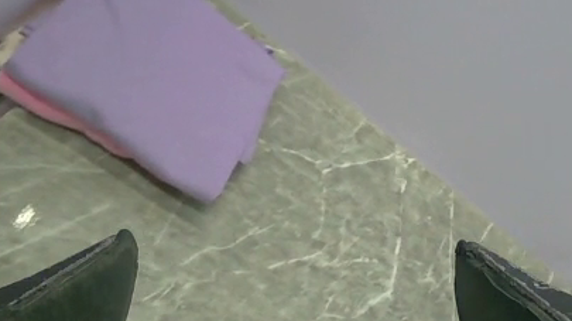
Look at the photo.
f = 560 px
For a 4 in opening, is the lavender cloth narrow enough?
No.

